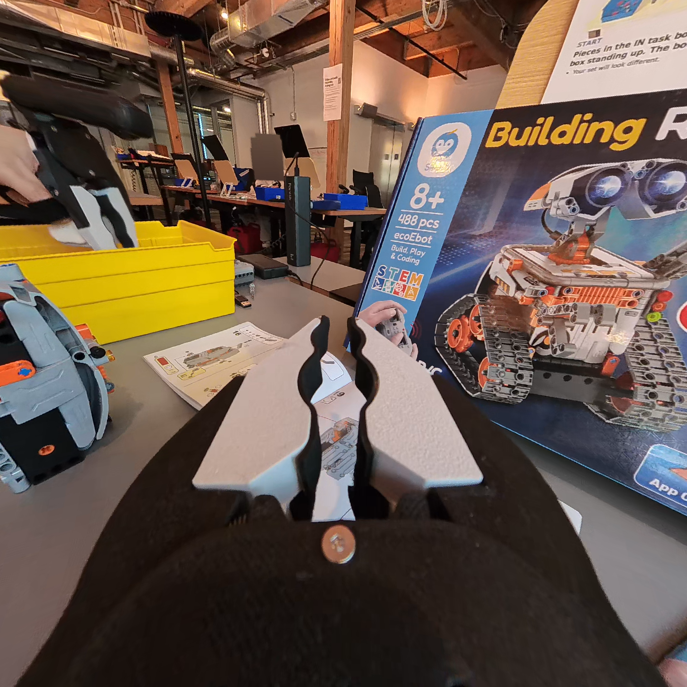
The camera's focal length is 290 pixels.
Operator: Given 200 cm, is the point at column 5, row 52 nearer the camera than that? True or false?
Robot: False.
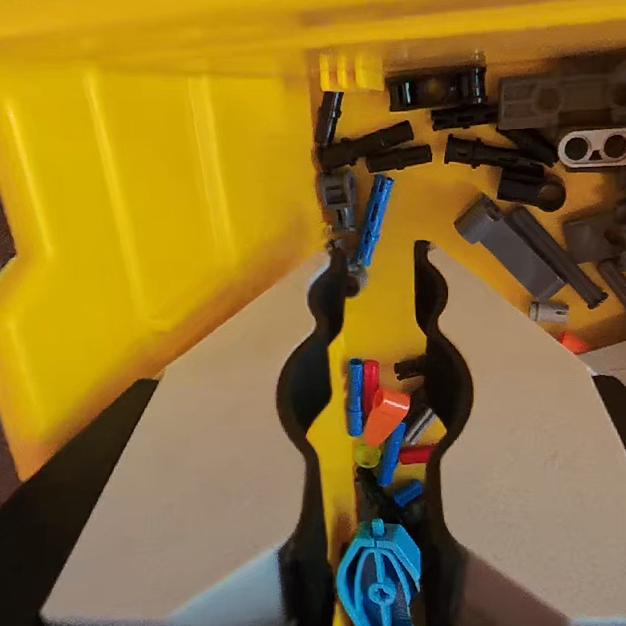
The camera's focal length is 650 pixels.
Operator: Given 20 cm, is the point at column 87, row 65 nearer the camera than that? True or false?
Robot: True.
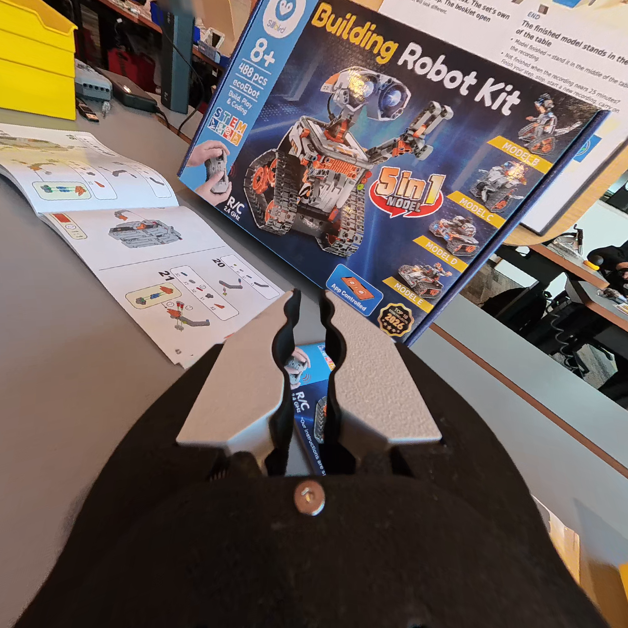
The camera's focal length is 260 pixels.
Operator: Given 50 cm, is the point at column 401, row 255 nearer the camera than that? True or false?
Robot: True.
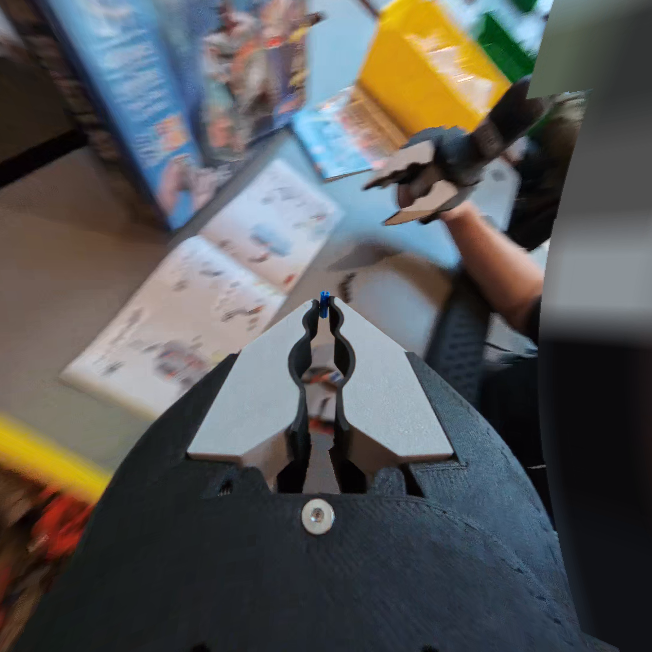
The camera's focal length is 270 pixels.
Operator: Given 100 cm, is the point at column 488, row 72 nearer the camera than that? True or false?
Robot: True.
